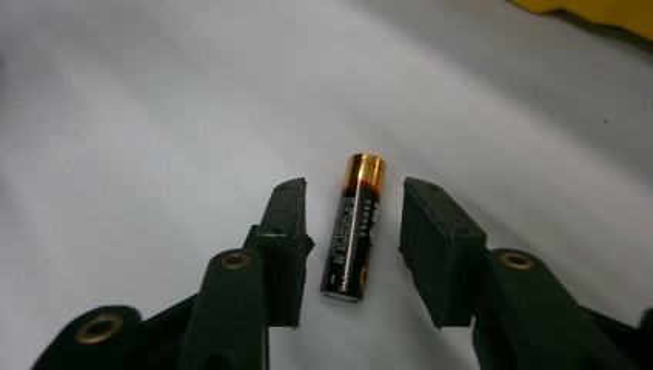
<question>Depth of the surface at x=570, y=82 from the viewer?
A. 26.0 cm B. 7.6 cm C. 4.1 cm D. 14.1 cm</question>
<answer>D</answer>
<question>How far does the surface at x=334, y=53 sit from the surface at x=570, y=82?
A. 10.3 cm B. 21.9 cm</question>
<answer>A</answer>
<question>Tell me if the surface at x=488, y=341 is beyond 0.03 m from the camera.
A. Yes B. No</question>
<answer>A</answer>
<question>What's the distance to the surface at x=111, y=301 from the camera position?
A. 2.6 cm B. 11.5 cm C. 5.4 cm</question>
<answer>B</answer>
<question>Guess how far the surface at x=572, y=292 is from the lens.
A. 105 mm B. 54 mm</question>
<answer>A</answer>
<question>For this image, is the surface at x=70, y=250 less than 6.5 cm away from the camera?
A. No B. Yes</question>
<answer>A</answer>
